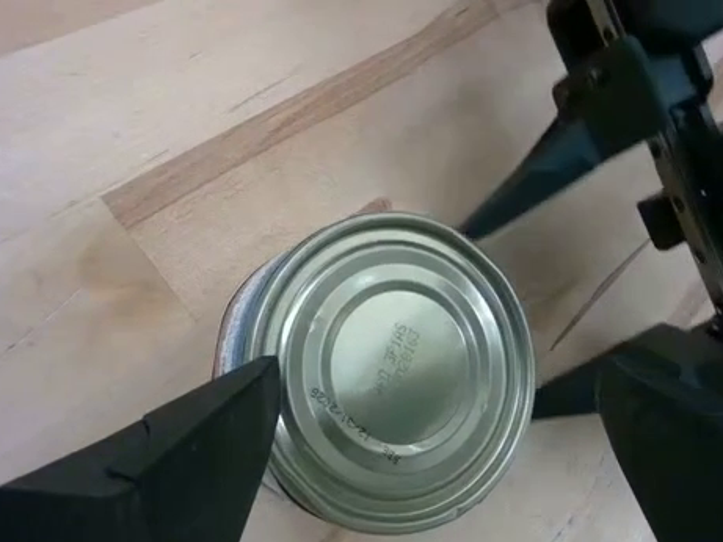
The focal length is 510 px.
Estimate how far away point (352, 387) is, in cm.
12.0
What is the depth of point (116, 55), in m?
0.148
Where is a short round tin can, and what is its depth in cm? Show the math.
Pixel: (381, 310)
Edge pixels: (310, 236), (464, 509)
Size in pixels = sqrt((464 - 310)^2 + (509 - 236)^2) = 313 px
Actual size ≈ 7.7 cm
Depth = focal length * actual size / size in pixels = 510 * 7.7 / 313 = 12.5 cm
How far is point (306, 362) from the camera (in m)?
0.116
